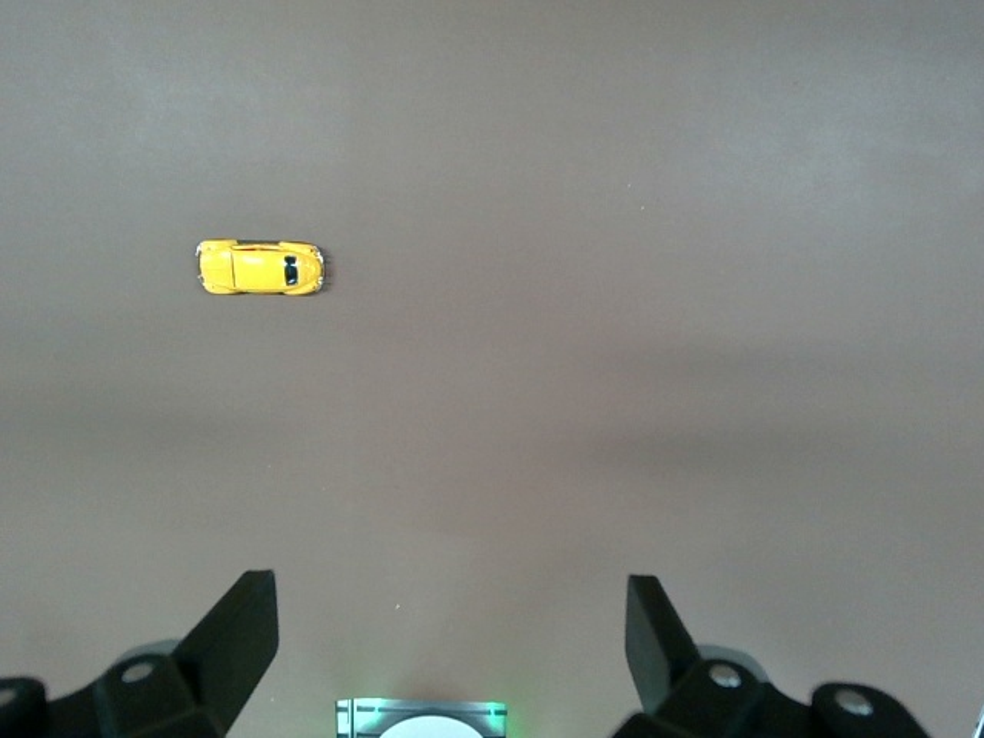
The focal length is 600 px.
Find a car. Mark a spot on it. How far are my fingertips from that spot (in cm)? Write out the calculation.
Where the fingertips would meet: at (456, 588), depth ≈ 16.4 cm
Car: at (234, 268), depth ≈ 50.6 cm
Ahead = object depth - fingertip depth = 50.6 - 16.4 = 34.2 cm
Right of the fingertips ≈ -21.3 cm
Down from the fingertips ≈ -14.8 cm
Distance = √(ahead² + right² + down²) = √(34.2² + (-21.3)² + (-14.8)²) = 42.9 cm
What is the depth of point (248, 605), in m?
0.132
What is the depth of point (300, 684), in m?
0.665
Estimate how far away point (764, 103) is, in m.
0.514
